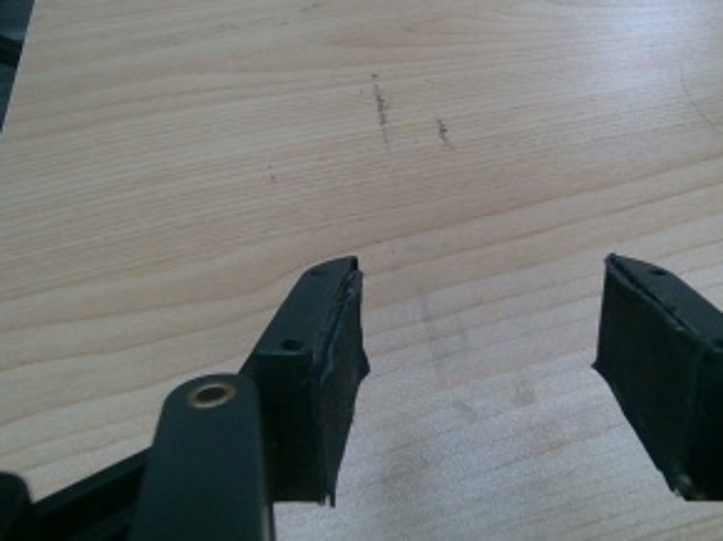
1. Please determine how far apart the spot at (525, 445) and the spot at (137, 83) are. (Unit: centimeters)
20.8
2. Depth reading at the spot at (644, 403) (centimeters)?
8.2
3. From where the camera is, is the spot at (532, 522) the more distant one compared to the spot at (113, 433)? Yes or no?
No
4. i need the depth for the spot at (525, 445)
(Unit: centimeters)
13.5
5. In three-dimensional space, how far apart are the spot at (644, 403) and the spot at (542, 13) (centimeters)?
19.3
6. The spot at (197, 60) is how far from the spot at (532, 522) (centimeters)?
21.7
